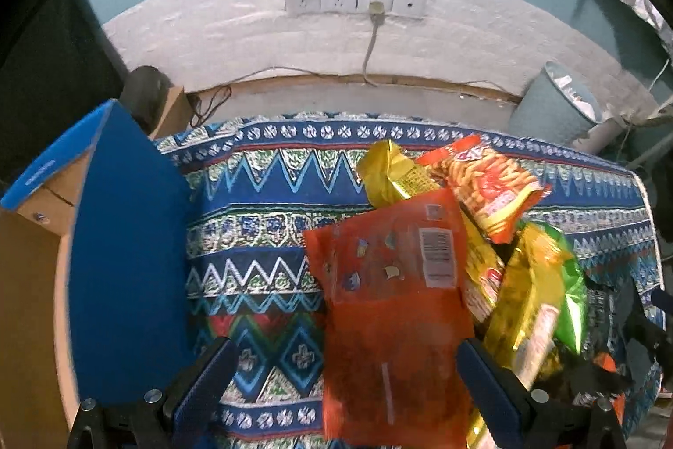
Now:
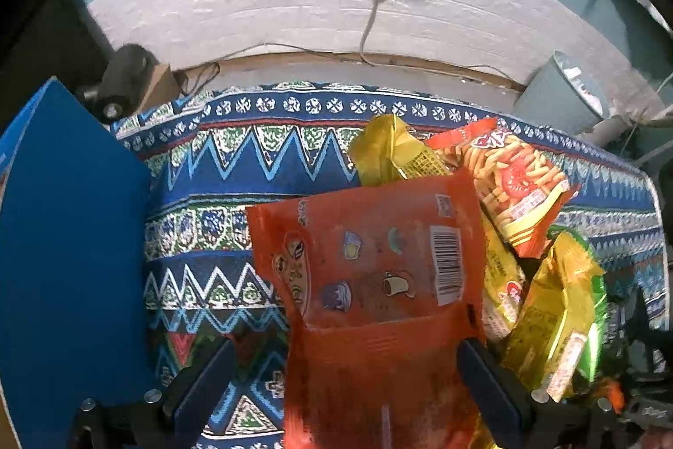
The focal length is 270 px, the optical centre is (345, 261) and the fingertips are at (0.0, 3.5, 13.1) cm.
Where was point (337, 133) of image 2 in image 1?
[347, 154]
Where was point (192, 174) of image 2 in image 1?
[230, 188]
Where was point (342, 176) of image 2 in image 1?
[352, 189]
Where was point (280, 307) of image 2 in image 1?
[305, 292]
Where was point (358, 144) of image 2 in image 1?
[363, 164]
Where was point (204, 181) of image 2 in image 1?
[241, 193]
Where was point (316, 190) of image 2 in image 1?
[332, 200]
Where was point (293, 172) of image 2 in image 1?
[313, 186]
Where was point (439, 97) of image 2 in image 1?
[431, 120]
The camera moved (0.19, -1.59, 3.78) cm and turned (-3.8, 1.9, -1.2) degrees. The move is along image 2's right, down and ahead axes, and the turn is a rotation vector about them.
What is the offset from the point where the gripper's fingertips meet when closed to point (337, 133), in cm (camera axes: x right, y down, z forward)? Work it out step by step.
Match in image 1: (347, 154)
Lens distortion: small
With the camera's turn undone = (347, 154) rotated by (3.8, -1.9, 1.2) degrees = (340, 133)
Shift in x = 340 − 337 = 3 px, too small to triangulate
Depth by eye ≈ 15.4 cm
Right of the camera ≈ -0.5 cm
Down from the camera ≈ -7.9 cm
From the fingertips = (right, down, depth) − fingertips = (-0.5, -7.9, 15.4) − (0.0, 3.5, 13.1) = (-0.5, -11.4, 2.3) cm
Between the fingers? no
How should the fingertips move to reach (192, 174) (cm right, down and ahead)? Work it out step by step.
Match in image 1: (230, 188)
Lens distortion: too large to triangulate
Depth by eye ≈ 13.6 cm
Right of the camera ≈ -9.1 cm
Down from the camera ≈ -5.1 cm
From the fingertips = (right, down, depth) − fingertips = (-9.1, -5.1, 13.6) − (0.0, 3.5, 13.1) = (-9.1, -8.6, 0.5) cm
Between the fingers? no
